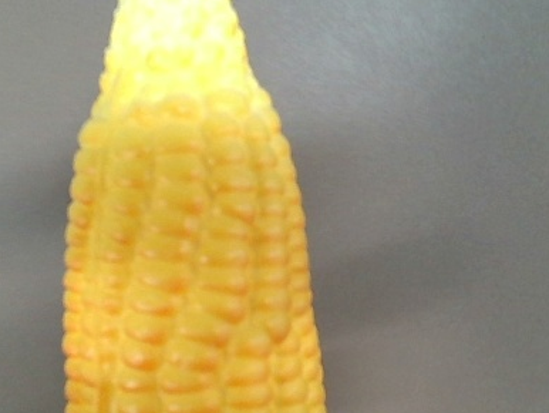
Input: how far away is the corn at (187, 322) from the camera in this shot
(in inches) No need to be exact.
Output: 3 inches
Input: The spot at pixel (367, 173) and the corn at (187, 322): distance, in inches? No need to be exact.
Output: 5 inches
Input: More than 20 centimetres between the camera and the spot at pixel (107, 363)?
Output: no
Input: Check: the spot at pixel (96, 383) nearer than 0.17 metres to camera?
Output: yes
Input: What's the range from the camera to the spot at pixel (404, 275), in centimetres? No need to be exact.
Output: 22 centimetres
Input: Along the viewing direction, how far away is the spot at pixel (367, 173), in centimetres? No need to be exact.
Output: 21 centimetres
